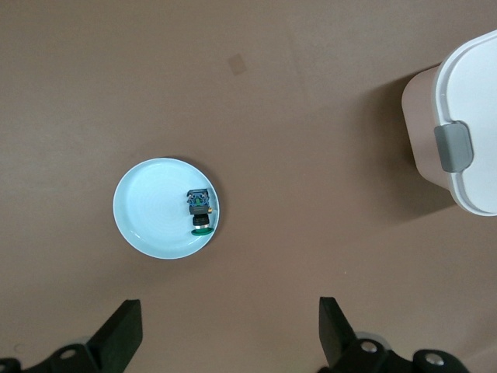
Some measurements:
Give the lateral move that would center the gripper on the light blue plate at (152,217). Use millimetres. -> left 168
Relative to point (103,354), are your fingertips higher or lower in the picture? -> higher
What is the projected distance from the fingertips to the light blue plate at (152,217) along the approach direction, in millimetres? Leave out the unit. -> 378
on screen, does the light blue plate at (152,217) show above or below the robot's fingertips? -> above
